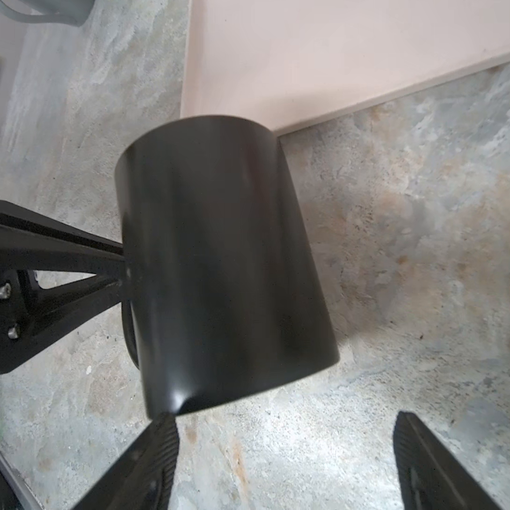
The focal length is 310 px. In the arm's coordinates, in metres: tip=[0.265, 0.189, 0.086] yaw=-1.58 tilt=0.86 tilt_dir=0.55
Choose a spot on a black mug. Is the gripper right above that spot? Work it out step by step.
Black mug: pixel (222, 288)
Spot straight below the gripper: (369, 386)
Error right in the picture ≈ -0.029 m
Error up in the picture ≈ 0.040 m
Picture right, in the arm's axes = (cos(yaw), sin(yaw)) = (cos(-1.58), sin(-1.58)) = (-0.009, -1.000)
Picture up, in the arm's axes = (-sin(yaw), cos(yaw)) = (1.000, -0.009)
Move = error right × picture right + error up × picture up = -0.029 × (-0.009, -1.000) + 0.040 × (1.000, -0.009) = (0.040, 0.029) m
New position = tip + move = (0.265, 0.189) + (0.040, 0.029) = (0.305, 0.218) m
Distance to move = √(0.040² + 0.029²) = 0.049 m
Lined up (within 0.02 m)? 0.049 ≥ 0.02, so no
